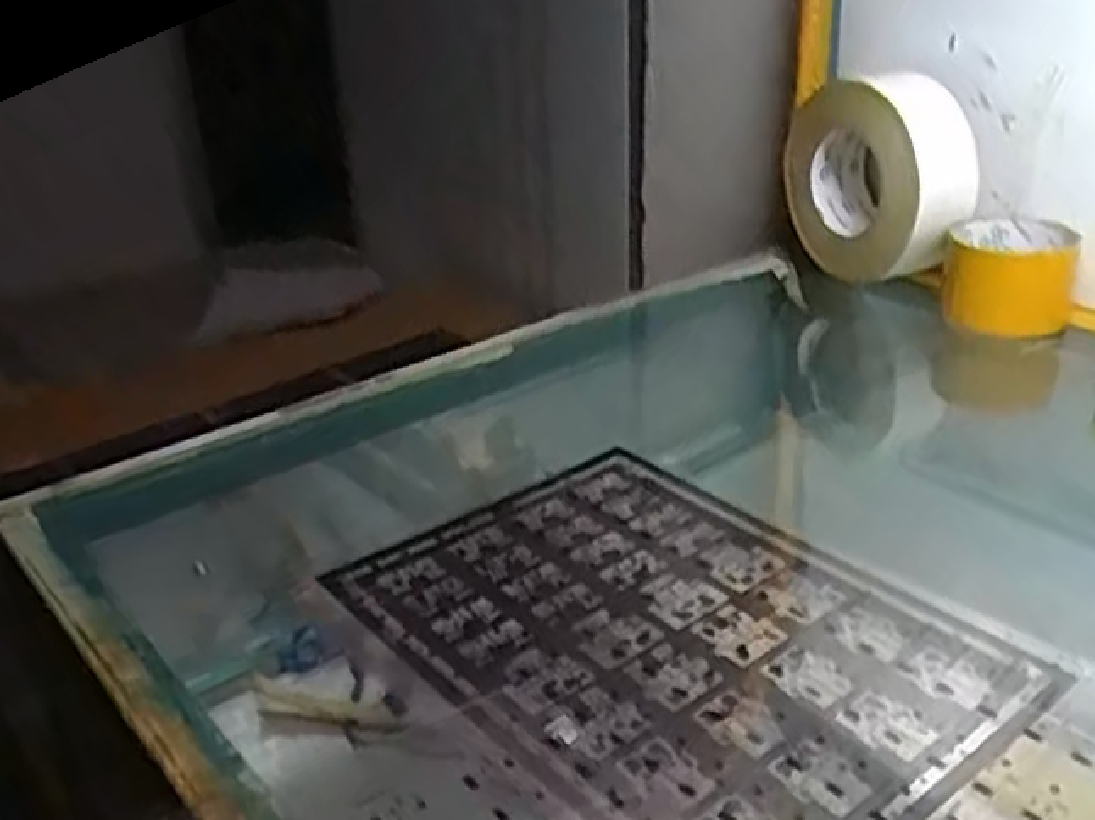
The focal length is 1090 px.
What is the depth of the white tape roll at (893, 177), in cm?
77.5
